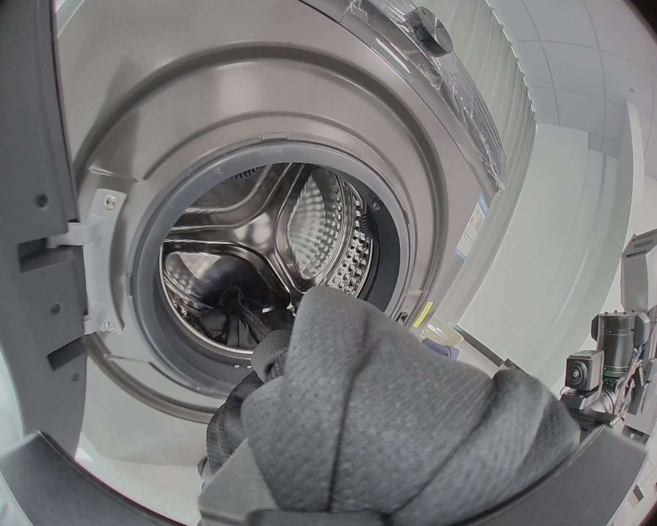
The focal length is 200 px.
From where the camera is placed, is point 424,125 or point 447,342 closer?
point 424,125

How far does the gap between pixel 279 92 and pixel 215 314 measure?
0.413 metres

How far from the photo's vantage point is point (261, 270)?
1.583 ft

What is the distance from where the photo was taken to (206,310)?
1.340 feet

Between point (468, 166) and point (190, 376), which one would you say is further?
point (468, 166)

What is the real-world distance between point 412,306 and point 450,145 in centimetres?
23.9

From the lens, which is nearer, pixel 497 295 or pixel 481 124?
pixel 481 124

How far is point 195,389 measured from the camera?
0.643ft

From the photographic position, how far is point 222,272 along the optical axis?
1.468 ft

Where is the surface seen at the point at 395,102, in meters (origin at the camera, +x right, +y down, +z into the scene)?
(0.064, -0.152, 0.160)

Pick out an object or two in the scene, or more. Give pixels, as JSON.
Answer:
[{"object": "plain white wall", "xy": [562, 231]}]

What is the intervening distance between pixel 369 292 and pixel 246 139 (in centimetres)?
27.4

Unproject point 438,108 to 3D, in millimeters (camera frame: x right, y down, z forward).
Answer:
(122, -169, 177)

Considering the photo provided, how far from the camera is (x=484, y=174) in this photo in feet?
0.866

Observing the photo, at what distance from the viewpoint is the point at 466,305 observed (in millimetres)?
2043

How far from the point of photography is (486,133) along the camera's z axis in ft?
0.735

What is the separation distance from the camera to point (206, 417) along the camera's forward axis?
0.219 m

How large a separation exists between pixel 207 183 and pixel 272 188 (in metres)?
0.305
